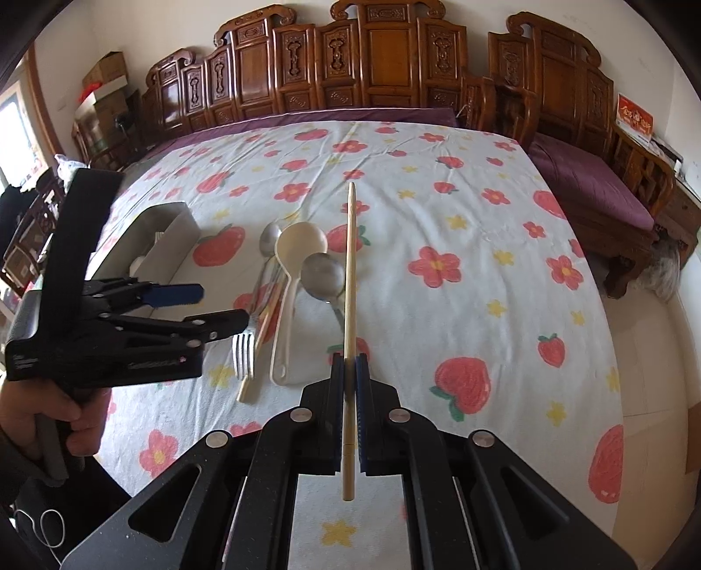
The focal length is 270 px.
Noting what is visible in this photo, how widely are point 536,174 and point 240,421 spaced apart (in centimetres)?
59.2

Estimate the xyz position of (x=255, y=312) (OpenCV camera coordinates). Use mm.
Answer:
(-92, 17, 255)

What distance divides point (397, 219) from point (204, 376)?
0.900ft

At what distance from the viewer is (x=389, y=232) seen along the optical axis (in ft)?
1.000

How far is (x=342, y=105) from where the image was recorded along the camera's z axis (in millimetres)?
1051

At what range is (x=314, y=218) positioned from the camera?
1.097ft

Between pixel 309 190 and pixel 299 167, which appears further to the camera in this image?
pixel 299 167

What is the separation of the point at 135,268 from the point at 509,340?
469mm

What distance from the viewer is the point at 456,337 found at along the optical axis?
0.718 feet

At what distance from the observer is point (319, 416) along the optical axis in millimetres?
81

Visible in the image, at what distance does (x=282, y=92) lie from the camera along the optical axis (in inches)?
41.44

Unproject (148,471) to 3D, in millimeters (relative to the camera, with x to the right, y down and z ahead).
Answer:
(-186, 163, 158)

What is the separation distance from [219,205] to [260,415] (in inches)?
13.53

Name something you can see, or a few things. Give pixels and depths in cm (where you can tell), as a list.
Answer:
- purple-cushioned bench (587, 184)
- strawberry-print tablecloth (438, 211): 32.3 cm

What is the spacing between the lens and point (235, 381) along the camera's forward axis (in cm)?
21.3

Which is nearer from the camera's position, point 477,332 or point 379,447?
point 379,447

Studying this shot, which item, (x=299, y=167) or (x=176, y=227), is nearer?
(x=176, y=227)

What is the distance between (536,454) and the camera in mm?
146
